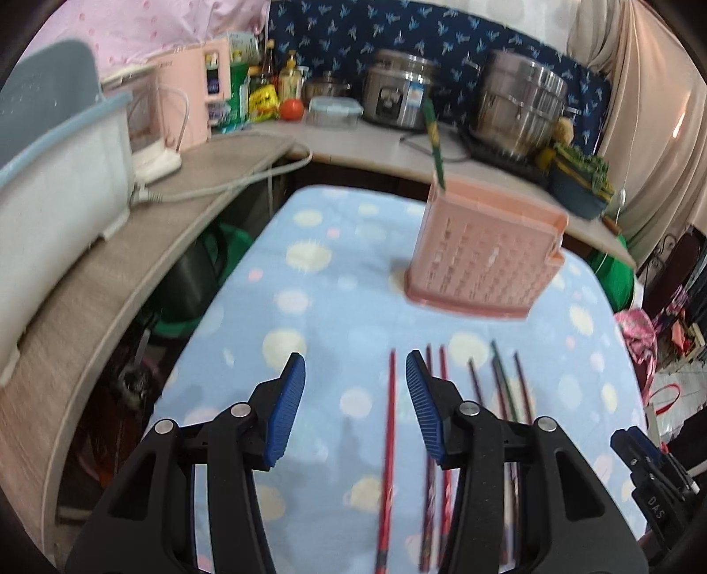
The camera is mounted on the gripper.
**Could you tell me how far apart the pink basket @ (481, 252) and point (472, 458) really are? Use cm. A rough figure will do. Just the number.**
24

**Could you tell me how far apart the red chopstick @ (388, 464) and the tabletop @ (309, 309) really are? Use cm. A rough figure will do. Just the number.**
18

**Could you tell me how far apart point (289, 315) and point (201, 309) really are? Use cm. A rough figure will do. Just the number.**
32

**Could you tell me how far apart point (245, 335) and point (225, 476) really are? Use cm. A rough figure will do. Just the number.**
23

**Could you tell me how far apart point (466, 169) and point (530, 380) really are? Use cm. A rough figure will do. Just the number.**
53

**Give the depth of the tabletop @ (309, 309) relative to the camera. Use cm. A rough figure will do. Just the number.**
30

